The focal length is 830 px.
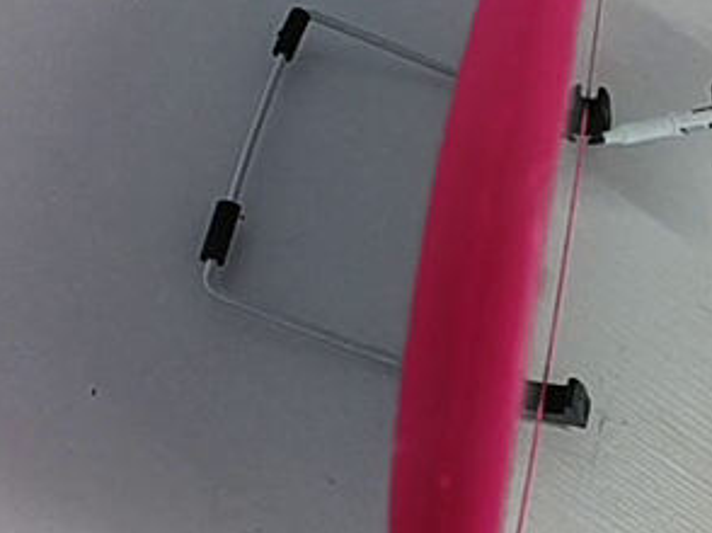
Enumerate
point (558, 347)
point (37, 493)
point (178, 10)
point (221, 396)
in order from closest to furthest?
point (37, 493)
point (221, 396)
point (558, 347)
point (178, 10)

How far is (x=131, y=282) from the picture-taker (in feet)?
1.129

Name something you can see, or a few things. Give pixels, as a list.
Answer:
- wire stand (221,233)

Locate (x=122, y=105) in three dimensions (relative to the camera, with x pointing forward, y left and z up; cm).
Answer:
(37.6, 11.2, 7.3)

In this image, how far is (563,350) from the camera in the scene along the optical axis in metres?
0.365

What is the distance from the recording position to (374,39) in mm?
415

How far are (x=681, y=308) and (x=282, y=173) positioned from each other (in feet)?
0.671

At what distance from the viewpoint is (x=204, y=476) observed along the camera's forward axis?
12.54 inches

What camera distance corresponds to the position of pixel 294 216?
0.369 metres

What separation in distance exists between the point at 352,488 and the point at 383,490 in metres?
0.013

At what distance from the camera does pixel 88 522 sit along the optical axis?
0.303 meters

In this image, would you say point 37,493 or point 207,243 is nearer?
point 37,493

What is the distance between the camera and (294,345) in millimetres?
346

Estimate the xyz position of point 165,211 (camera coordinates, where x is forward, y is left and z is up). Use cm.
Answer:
(35.9, 8.4, 2.3)

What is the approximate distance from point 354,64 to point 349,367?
157 mm

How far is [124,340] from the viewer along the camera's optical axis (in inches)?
13.16

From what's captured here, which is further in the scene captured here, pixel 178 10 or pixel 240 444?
pixel 178 10

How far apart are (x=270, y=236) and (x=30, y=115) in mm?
129
